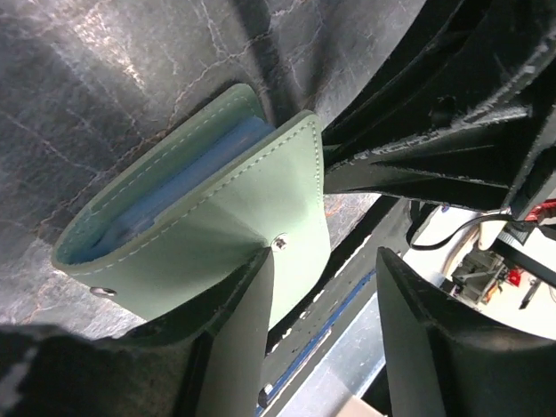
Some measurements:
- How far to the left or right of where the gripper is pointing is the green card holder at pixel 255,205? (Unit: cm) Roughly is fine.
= left by 2
